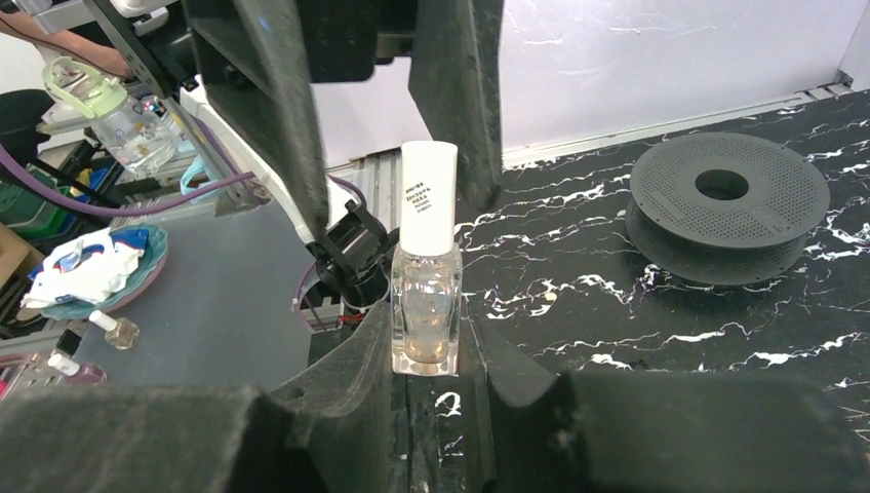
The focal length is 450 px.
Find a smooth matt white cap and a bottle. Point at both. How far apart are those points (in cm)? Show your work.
Smooth matt white cap: at (101, 318), depth ≈ 59.6 cm
Bottle: at (427, 259), depth ≈ 12.4 cm
Gap in the image plane ≈ 46.0 cm
Depth gap = 59.6 − 12.4 = 47.2 cm
Total distance = √(gap in the image plane² + depth gap²) = √(46.0² + 47.2²) = 65.9 cm
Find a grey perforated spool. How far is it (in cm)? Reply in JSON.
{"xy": [733, 192], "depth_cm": 52.8}
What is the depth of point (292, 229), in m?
0.734
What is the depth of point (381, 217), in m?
0.711
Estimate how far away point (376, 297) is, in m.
0.551
